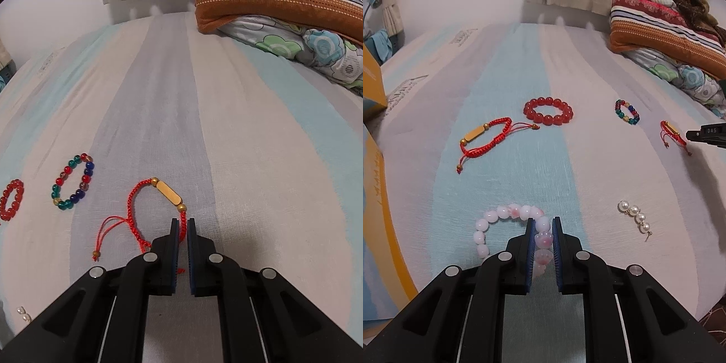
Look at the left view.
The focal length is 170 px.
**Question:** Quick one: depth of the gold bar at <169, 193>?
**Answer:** About 0.160 m.

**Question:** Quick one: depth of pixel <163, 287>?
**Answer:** About 0.065 m.

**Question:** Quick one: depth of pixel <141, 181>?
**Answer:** About 0.168 m.

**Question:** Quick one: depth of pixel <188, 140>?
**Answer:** About 0.195 m.

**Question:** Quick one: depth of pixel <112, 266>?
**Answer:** About 0.132 m.

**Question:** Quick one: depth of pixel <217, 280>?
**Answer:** About 0.068 m.

